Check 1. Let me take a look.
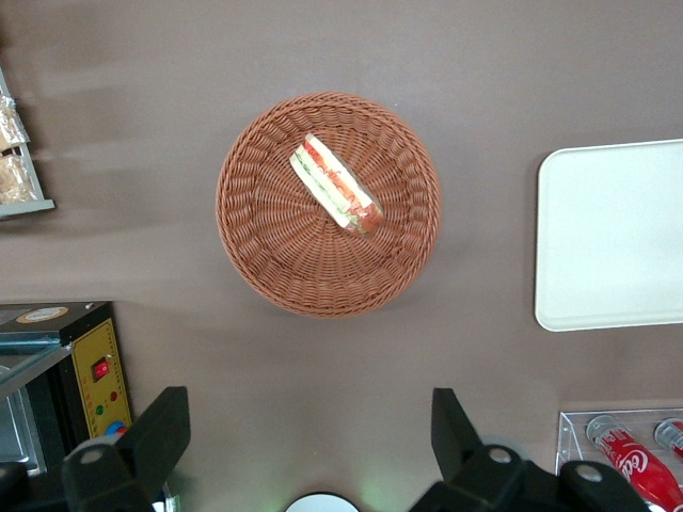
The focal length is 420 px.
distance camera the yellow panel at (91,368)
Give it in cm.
57.9cm.
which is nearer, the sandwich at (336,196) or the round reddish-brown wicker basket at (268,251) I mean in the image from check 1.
The sandwich.
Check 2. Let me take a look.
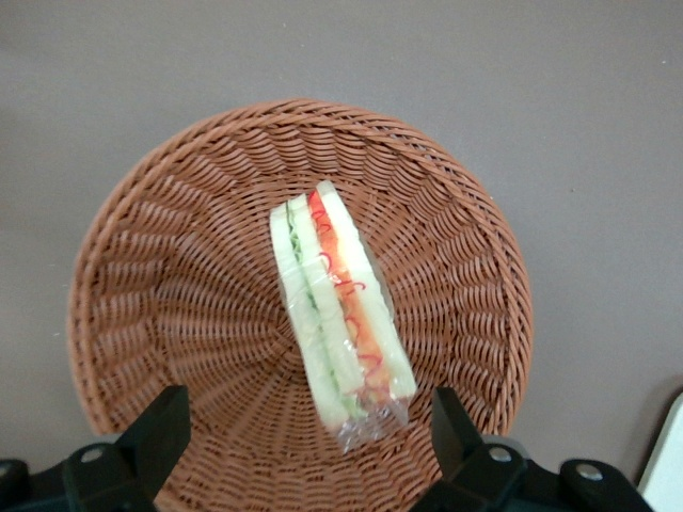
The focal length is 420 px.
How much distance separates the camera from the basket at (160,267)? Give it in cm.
29.6cm.
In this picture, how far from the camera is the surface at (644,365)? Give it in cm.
32.2cm.
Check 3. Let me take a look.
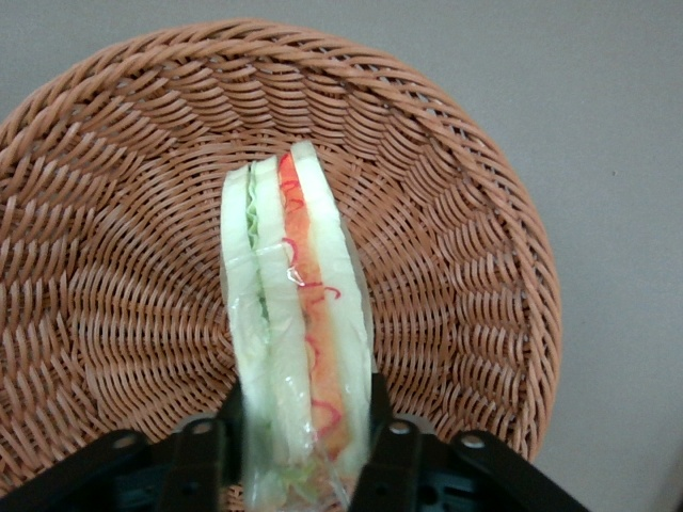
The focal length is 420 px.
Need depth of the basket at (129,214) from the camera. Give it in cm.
22.6cm.
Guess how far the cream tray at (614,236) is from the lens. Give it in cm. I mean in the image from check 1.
58.7cm.
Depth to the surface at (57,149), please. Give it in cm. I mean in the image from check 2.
30.0cm.
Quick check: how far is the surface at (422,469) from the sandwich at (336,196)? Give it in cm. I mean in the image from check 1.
49.6cm.
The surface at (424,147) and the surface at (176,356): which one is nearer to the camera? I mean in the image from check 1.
The surface at (424,147).
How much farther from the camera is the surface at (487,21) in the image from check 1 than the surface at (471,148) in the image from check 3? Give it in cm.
34.8cm.
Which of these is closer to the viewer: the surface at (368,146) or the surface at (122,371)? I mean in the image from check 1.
The surface at (368,146).
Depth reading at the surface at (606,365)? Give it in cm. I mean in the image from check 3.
25.5cm.
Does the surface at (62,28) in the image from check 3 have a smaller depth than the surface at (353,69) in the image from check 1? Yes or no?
Yes.
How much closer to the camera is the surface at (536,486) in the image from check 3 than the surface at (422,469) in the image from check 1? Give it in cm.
60.0cm.
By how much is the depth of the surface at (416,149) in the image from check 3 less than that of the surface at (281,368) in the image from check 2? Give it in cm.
10.2cm.
